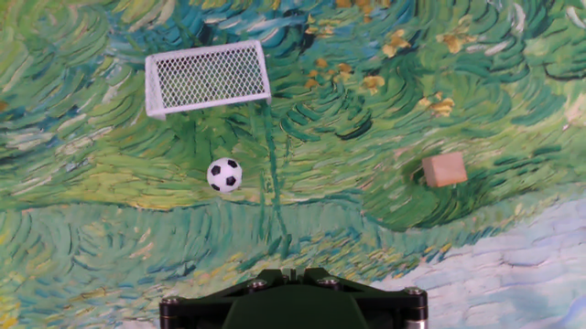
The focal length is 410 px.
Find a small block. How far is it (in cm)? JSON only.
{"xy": [444, 169], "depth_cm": 41.4}
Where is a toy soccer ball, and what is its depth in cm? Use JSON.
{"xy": [224, 169], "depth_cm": 40.3}
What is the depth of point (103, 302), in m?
0.43
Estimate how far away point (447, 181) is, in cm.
41.4
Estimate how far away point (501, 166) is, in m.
0.45
